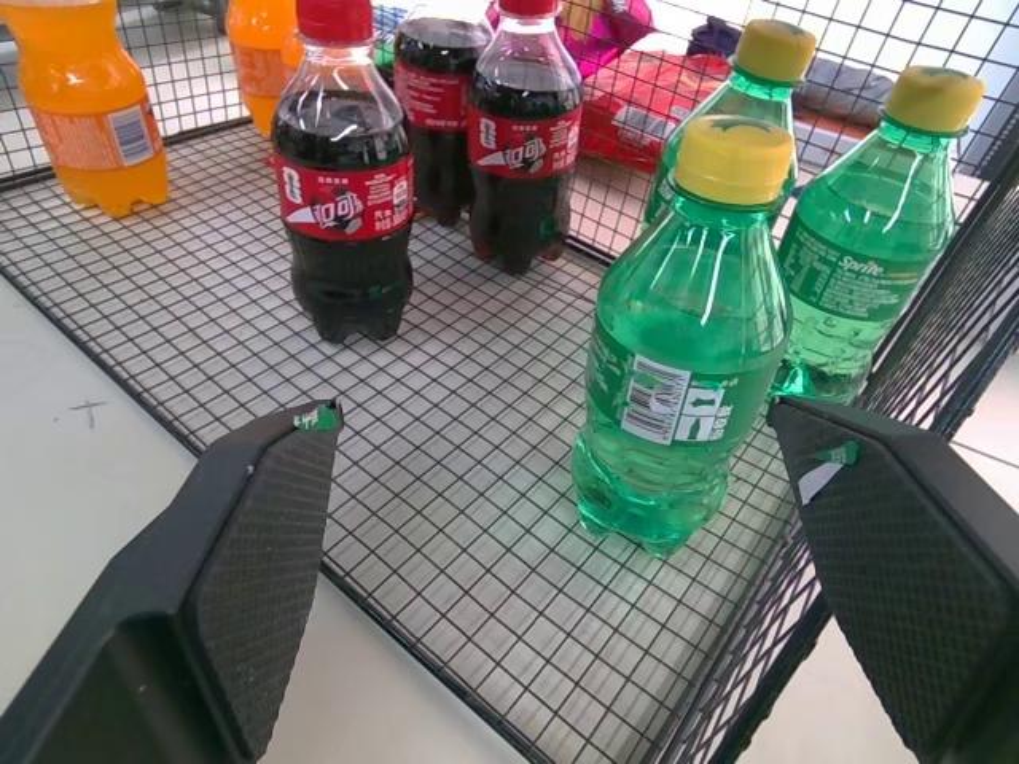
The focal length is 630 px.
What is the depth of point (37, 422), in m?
0.27
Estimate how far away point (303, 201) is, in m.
0.27
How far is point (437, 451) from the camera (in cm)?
28.8
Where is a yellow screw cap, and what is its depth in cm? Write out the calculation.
Pixel: (734, 163)
Edges: (678, 150), (788, 169)
Span in pixels = sqrt((788 - 678)^2 + (169 - 150)^2) = 112 px
Physical span: about 2.9 cm
Depth = focal length * physical span / span in pixels = 630 * 2.9 / 112 = 16.3 cm
